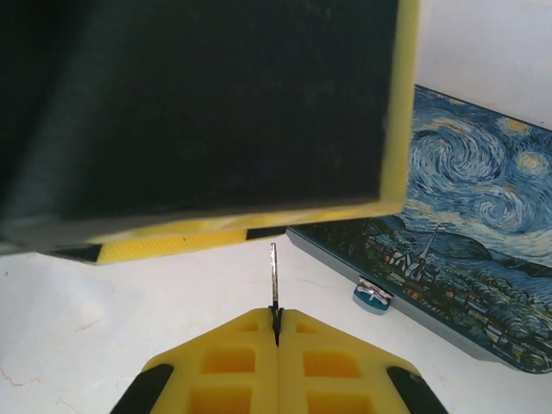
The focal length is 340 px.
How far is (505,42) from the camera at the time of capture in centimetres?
30.7

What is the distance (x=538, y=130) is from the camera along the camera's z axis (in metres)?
0.20

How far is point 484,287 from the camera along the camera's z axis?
17.4cm

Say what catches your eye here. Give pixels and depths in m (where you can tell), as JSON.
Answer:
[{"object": "starry-night box", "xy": [470, 249], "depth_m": 0.181}, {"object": "padlock", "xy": [373, 296]}, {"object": "white table", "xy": [78, 302], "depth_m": 0.311}, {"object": "key", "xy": [273, 280]}]

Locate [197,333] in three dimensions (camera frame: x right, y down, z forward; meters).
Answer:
(-0.063, 0.103, 0.275)

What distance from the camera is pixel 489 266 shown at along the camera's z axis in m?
0.18

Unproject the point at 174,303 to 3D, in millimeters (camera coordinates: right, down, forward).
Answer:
(-85, 82, 289)

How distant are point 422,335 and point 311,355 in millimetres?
201

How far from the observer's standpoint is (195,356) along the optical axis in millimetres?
67

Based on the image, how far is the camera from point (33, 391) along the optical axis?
0.29 meters

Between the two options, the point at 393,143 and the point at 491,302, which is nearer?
the point at 393,143

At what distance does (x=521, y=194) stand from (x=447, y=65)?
0.591 ft

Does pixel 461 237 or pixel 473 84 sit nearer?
pixel 461 237

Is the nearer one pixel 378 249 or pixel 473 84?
pixel 378 249

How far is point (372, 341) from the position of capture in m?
0.24

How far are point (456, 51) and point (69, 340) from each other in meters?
0.44

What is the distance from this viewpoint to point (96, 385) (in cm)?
27.9

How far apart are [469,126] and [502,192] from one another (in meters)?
0.05
